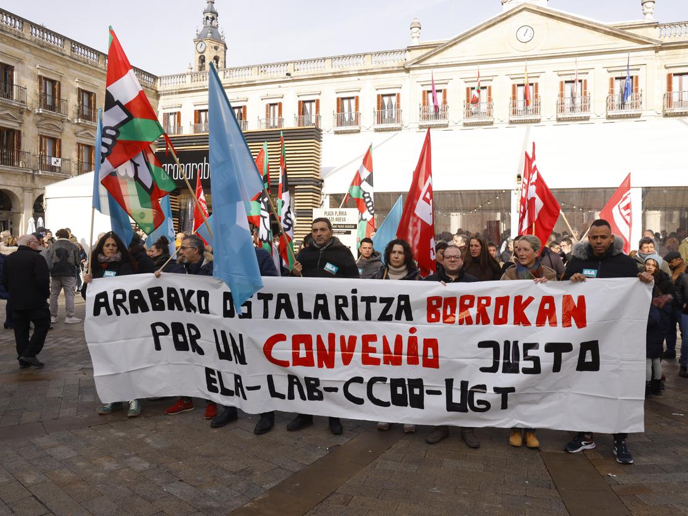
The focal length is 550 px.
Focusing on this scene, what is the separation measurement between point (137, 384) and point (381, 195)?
11258 millimetres

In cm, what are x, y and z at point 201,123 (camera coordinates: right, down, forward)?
(-994, -938, 3815)

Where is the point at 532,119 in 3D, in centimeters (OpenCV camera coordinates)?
(1055, -774, 3065)

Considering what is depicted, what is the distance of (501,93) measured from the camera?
101 ft

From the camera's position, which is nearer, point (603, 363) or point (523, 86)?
point (603, 363)

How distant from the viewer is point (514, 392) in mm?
4118

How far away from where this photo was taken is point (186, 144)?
818 inches

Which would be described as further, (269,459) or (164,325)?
(164,325)

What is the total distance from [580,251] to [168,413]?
12.3 feet

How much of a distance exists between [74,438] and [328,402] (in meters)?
1.97

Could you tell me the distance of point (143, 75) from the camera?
3790cm

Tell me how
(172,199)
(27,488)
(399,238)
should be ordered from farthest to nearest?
(172,199) > (399,238) > (27,488)

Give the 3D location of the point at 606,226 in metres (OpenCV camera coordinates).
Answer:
(2.00, -0.24, 4.18)

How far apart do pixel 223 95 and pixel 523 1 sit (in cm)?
3159

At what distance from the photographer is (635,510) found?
3.14 metres

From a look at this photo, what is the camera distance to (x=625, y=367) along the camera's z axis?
3975 millimetres

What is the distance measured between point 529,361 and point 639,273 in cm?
109

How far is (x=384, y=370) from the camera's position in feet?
14.1

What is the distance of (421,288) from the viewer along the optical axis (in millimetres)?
4309

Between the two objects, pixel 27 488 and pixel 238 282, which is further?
pixel 238 282

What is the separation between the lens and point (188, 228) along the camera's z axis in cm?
2140

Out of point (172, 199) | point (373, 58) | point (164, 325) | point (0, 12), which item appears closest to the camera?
point (164, 325)

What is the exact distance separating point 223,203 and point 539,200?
5.48m
